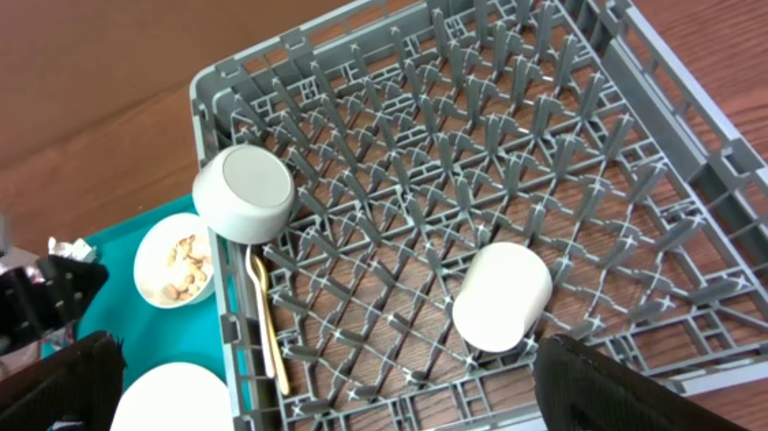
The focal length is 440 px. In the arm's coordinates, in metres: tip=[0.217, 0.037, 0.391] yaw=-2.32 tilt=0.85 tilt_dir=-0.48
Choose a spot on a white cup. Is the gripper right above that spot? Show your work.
White cup: at (505, 292)
Spot straight below the gripper: (445, 370)
Error right in the picture ≈ 0.059 m
Error up in the picture ≈ 0.057 m
Picture right, in the arm's axes = (cos(yaw), sin(yaw)) = (cos(-2.32), sin(-2.32)) = (-0.681, -0.732)
Picture up, in the arm's axes = (-sin(yaw), cos(yaw)) = (0.732, -0.681)
Move = error right × picture right + error up × picture up = 0.059 × (-0.681, -0.732) + 0.057 × (0.732, -0.681) = (0.002, -0.082) m
Goal = tip + move = (0.217, 0.037) + (0.002, -0.082) = (0.219, -0.045) m
Length of the move = √(0.002² + (-0.082)²) = 0.082 m
Lined up (within 0.02 m)? 0.082 ≥ 0.02, so no
